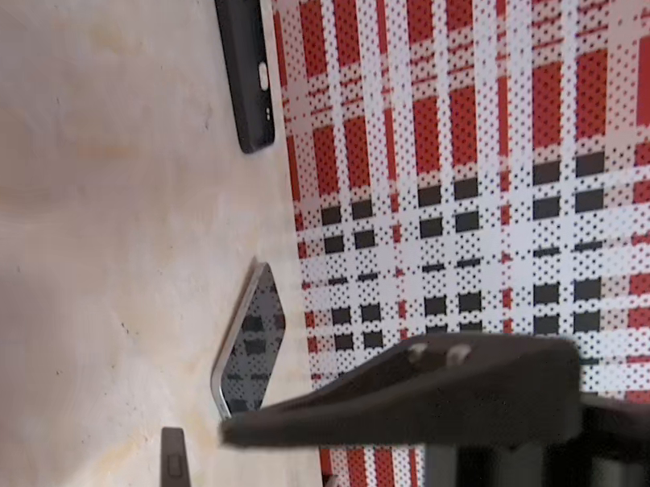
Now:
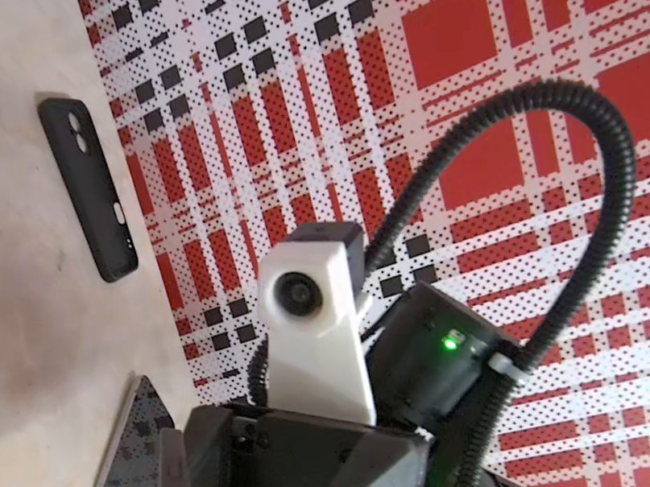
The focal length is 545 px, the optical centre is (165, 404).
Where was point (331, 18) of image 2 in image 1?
out of view
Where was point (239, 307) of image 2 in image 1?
[363, 209]
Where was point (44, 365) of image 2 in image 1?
[185, 229]
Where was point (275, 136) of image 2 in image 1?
[448, 9]
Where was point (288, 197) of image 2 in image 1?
[448, 87]
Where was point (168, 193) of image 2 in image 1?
[307, 65]
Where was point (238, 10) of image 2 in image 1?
out of view
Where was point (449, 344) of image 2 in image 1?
moved
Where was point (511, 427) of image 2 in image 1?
[643, 384]
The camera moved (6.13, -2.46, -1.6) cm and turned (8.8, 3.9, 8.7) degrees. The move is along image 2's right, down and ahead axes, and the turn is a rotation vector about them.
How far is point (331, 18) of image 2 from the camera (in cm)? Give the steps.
Same point in image 1: out of view, so can't triangulate
Estimated depth ≈ 55.0 cm
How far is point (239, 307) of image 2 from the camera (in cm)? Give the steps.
Same point in image 1: (363, 209)
Lens distortion: small, but non-square pixels can throw off triangulation
Estimated depth ≈ 65.6 cm
